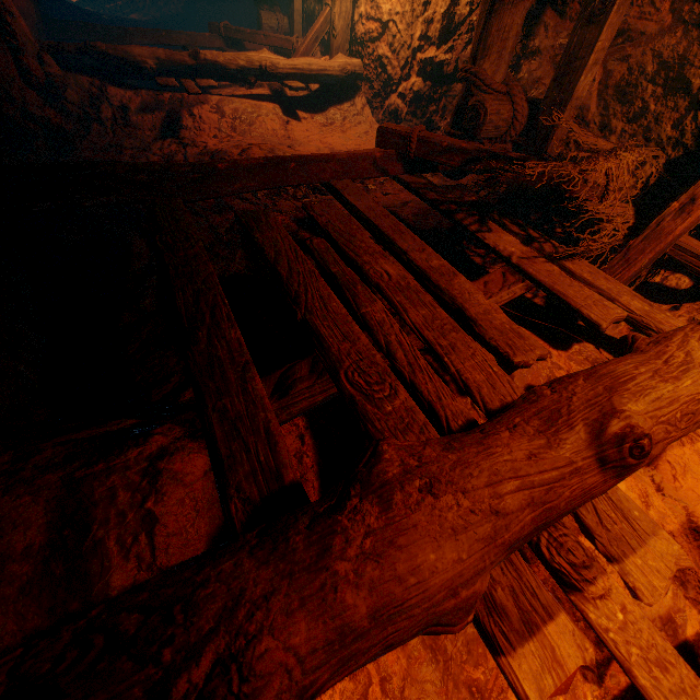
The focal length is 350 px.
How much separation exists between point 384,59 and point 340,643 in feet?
22.4

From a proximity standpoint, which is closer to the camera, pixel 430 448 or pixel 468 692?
pixel 430 448

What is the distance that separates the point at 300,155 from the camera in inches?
103

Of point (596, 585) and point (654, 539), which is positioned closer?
point (596, 585)

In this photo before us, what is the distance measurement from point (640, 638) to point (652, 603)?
0.12 meters

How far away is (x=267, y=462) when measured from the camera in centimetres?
117

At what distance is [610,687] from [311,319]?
1821mm

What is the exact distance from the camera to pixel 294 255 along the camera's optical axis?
207 centimetres

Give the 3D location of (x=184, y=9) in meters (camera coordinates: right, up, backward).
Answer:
(-4.89, 10.05, -10.33)

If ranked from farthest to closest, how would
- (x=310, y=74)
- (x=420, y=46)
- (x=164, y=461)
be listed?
1. (x=310, y=74)
2. (x=420, y=46)
3. (x=164, y=461)

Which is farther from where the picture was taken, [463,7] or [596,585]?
[463,7]

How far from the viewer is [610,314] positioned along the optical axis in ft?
6.49

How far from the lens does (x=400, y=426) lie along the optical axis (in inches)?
52.6

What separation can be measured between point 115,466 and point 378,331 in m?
1.15

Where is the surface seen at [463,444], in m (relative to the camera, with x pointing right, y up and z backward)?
(0.32, -0.27, -1.00)

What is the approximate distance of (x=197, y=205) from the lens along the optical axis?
318cm

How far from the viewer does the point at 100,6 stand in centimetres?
1095

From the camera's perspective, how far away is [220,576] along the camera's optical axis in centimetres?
73

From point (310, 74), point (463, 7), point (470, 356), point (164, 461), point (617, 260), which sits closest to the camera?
point (164, 461)

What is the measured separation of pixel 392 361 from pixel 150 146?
4.69 meters

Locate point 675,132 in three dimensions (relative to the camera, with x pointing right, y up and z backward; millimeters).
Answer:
(2489, 1661, -2678)

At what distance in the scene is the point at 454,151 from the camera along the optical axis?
2.79m

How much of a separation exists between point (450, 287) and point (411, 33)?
4.68 metres
